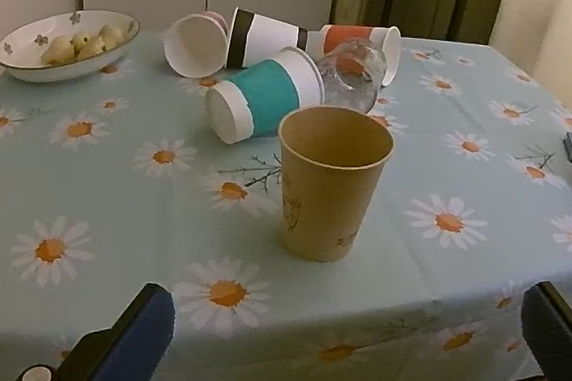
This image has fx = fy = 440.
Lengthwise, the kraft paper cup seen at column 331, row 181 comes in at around 0.10m.
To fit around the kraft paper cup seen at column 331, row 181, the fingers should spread 0.06m.
